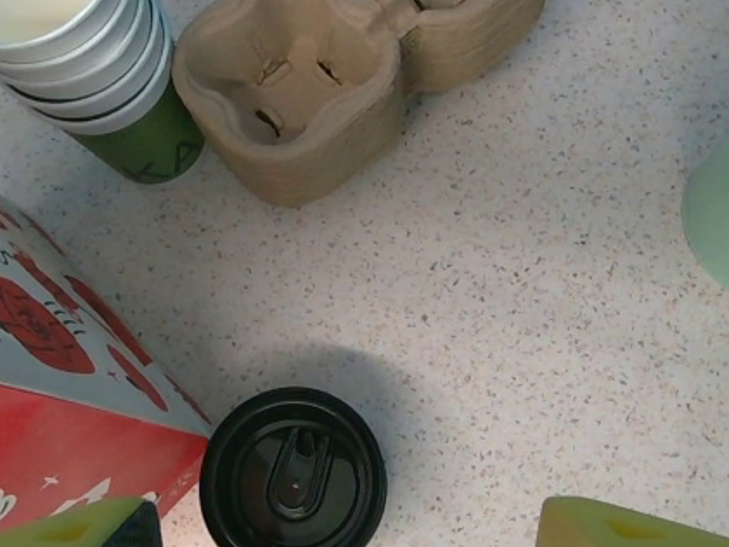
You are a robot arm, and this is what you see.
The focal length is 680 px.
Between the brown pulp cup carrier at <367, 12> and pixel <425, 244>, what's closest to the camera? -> The nearer one is the brown pulp cup carrier at <367, 12>.
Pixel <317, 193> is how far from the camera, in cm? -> Close to 36.3 centimetres.
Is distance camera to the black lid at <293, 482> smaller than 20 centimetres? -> No.
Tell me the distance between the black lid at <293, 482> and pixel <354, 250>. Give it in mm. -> About 143 millimetres, straight-line.
